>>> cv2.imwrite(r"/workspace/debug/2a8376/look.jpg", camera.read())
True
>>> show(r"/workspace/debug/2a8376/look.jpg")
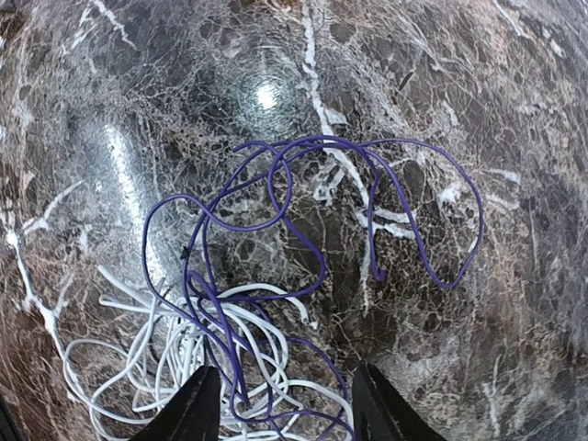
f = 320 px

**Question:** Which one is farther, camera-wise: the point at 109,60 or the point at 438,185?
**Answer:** the point at 109,60

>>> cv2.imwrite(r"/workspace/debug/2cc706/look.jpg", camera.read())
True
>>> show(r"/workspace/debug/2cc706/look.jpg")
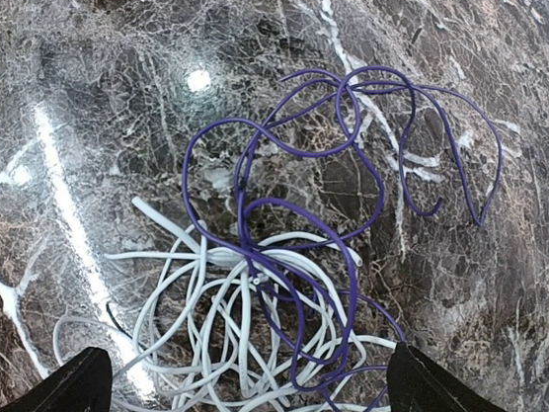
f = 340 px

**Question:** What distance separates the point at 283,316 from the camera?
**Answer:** approx. 15.0 cm

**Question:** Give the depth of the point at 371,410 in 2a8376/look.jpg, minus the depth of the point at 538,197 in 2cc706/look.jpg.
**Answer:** -9.6 cm

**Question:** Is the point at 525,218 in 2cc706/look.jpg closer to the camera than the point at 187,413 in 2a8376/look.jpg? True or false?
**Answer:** false

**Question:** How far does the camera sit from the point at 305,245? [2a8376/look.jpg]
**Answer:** approx. 15.8 cm

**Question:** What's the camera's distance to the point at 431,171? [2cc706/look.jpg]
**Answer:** approx. 16.5 cm

